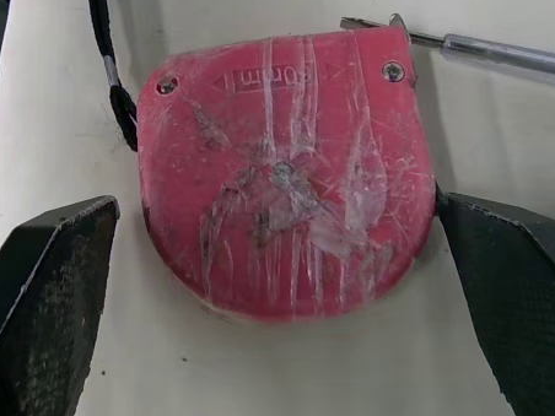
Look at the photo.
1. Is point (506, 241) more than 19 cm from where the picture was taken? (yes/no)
No
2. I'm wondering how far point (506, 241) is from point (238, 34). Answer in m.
0.079
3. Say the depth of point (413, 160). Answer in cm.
9.5
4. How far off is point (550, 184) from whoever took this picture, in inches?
4.6
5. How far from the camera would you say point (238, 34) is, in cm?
12.1
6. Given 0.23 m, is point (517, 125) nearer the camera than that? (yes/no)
Yes
